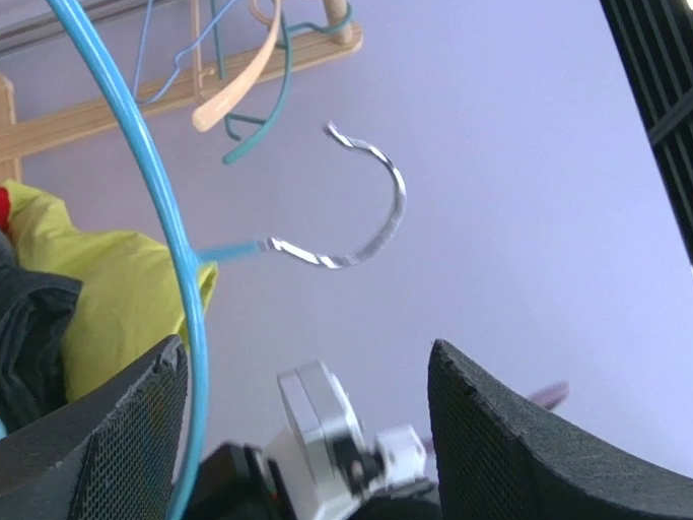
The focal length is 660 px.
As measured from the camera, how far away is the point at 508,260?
91.1 centimetres

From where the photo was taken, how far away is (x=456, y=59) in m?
0.963

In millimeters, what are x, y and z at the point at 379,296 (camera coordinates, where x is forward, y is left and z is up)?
(915, -44, -50)

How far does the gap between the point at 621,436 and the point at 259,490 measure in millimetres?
704

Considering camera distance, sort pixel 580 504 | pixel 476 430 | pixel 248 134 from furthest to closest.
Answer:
pixel 248 134, pixel 476 430, pixel 580 504

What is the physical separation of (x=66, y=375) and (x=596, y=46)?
2.685ft

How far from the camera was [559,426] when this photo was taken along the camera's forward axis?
0.327 ft

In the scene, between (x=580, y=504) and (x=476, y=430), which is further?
(x=476, y=430)

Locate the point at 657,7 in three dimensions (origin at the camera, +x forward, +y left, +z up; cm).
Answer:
(295.6, -135.6, 110.1)

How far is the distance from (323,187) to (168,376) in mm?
831

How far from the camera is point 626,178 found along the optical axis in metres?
0.916

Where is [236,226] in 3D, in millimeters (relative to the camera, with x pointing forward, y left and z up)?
(947, 160, 47)

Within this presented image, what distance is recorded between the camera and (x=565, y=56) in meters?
0.949

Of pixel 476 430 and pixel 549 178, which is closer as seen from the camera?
pixel 476 430

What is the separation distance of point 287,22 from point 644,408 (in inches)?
27.22

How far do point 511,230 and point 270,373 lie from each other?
38.6 centimetres

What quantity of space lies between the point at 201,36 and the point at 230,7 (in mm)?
64

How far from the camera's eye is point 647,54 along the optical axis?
3.119 meters

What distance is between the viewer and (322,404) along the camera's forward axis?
29.0 centimetres

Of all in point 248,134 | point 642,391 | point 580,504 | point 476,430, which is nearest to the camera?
point 580,504

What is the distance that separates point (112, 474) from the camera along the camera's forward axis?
8.9 centimetres

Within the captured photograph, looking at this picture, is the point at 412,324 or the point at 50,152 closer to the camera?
the point at 412,324

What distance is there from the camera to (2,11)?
3.223 feet
